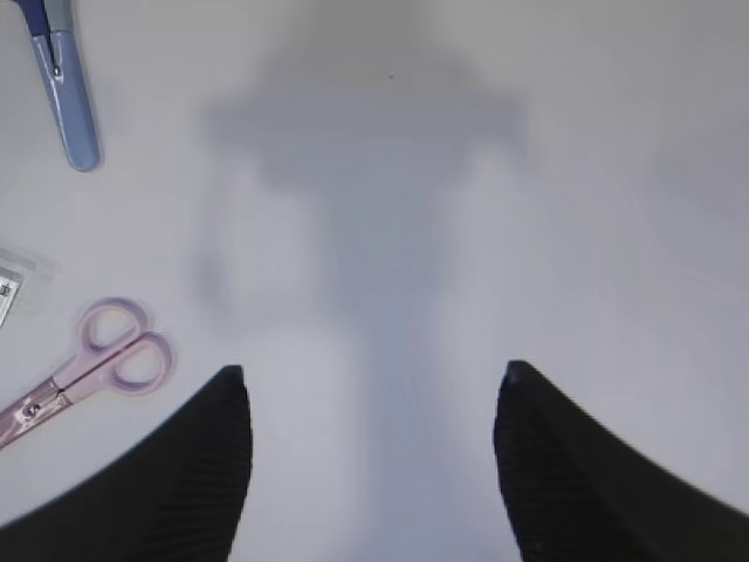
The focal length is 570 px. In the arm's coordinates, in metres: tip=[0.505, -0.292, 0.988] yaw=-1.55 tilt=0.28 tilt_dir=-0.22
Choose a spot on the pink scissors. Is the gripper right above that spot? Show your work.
Pink scissors: pixel (82, 369)
Where the gripper would land: (339, 251)
Offset right in the image: about -0.135 m
Offset up in the image: about -0.059 m
Image right, in the arm's axes = (cos(yaw), sin(yaw)) = (cos(-1.55), sin(-1.55)) = (0.021, -1.000)
Image up, in the arm's axes = (-sin(yaw), cos(yaw)) = (1.000, 0.021)
Move = offset right * image right + offset up * image up = -0.135 * (0.021, -1.000) + (-0.059) * (1.000, 0.021) = (-0.062, 0.134) m
New position = tip + move = (0.505, -0.292) + (-0.062, 0.134) = (0.443, -0.158) m
Distance to move = sqrt((-0.062)^2 + 0.134^2) = 0.148 m
Lined up (within 0.02 m)? 0.148 >= 0.02, so no
